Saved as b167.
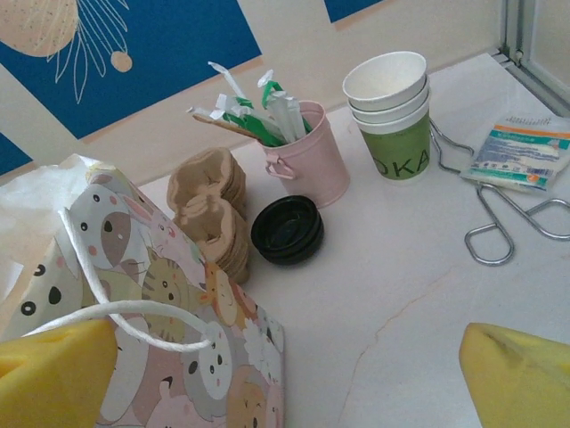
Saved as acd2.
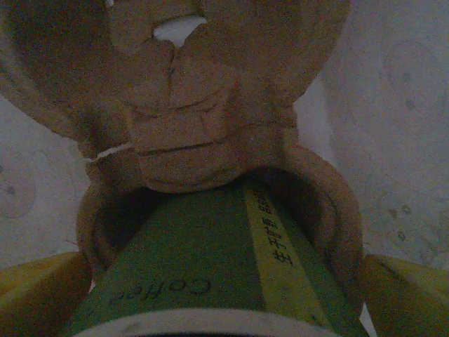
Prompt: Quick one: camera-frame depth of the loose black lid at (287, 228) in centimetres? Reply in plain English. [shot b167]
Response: Roughly 45.0 cm.

